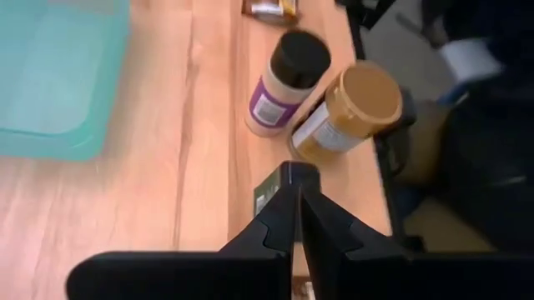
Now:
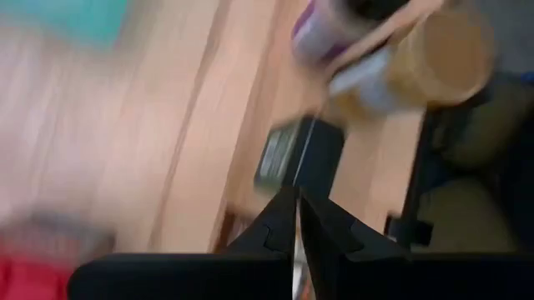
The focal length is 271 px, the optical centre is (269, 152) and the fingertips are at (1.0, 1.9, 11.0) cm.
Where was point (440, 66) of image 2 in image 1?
[367, 102]
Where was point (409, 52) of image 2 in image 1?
[341, 99]
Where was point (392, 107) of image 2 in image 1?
[346, 144]
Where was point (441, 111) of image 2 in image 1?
[386, 136]
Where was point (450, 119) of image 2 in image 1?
[396, 141]
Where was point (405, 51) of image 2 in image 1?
[339, 98]
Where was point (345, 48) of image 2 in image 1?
[293, 112]
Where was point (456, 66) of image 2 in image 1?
[377, 99]
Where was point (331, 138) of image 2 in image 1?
[308, 177]
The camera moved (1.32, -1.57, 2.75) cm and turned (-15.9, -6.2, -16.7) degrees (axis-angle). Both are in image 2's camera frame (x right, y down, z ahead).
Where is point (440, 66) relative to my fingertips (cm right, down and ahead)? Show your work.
Match in image 1: (367, 102)
Lens distortion: small, but the shift is too small to rely on once the turn is undone
Depth: about 15.8 cm
Right of the camera: about 10.1 cm
Down from the camera: about -5.1 cm
Offset = (right, down, depth) - fingertips = (10.1, -5.1, 15.8) - (1.0, 1.9, 11.0) = (9.1, -7.0, 4.8) cm
If I closed now, would that point be between the fingertips? no
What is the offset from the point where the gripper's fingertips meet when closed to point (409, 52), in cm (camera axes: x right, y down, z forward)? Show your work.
Match in image 1: (341, 99)
Lens distortion: small
Corrected for the turn = (341, 99) rotated by (15.9, 6.2, 16.7) degrees = (407, 43)
Parallax in y = 43 - 52 = -9 px, too small to triangulate
Depth: about 15.4 cm
Right of the camera = (x - centre x) * depth / focal length = (409 - 269) * 15.4 / 271 = 8.0 cm
Down from the camera = (y - centre y) * depth / focal length = (52 - 152) * 15.4 / 271 = -5.7 cm
Offset = (right, down, depth) - fingertips = (8.0, -5.7, 15.4) - (1.0, 1.9, 11.0) = (7.0, -7.6, 4.4) cm
If I closed now, would that point be between the fingertips? no
